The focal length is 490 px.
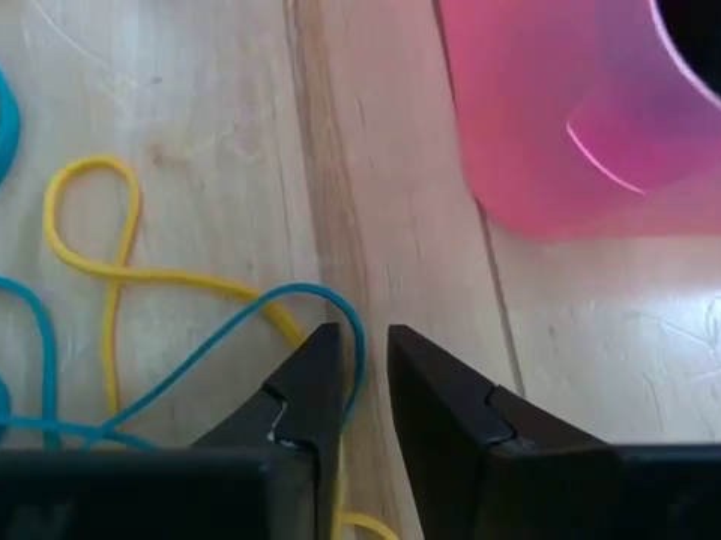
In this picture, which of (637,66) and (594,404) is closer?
(637,66)

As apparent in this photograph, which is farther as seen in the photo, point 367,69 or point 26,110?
point 367,69

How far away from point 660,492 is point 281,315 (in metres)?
0.08

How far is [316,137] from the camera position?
0.12 meters

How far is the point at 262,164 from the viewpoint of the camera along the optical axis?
0.12 metres

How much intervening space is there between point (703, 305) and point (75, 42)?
176mm

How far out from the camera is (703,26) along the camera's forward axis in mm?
131

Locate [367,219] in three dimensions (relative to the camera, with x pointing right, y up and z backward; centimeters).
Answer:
(0.1, 1.2, -12.1)

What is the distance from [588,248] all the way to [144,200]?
11.3 centimetres

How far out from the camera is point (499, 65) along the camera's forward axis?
108 mm

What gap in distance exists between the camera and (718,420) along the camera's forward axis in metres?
0.13

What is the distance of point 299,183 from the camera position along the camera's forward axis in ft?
0.39

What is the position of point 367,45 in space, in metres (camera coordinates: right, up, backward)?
(0.002, 0.061, -0.133)

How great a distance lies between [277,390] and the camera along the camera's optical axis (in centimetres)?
7.2

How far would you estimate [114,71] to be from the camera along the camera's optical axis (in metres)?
0.11

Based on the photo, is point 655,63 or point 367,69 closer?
point 655,63

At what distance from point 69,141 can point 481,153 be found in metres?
0.10

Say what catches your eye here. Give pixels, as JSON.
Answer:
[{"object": "yellow band", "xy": [114, 270]}]
